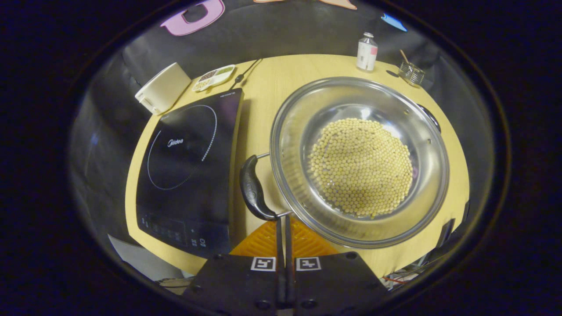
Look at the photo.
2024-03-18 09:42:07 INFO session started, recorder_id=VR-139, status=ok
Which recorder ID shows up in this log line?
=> The recorder ID in the log line is VR-139.
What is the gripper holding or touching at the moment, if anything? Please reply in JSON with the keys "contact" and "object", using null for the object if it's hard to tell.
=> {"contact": "appears to be at the pan's handle", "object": "metal pan"}
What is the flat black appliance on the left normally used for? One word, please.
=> Cooking
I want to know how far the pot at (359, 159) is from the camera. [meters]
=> 0.202 m
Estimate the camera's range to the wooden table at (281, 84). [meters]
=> 0.322 m
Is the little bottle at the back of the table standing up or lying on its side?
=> The bottle is standing upright.
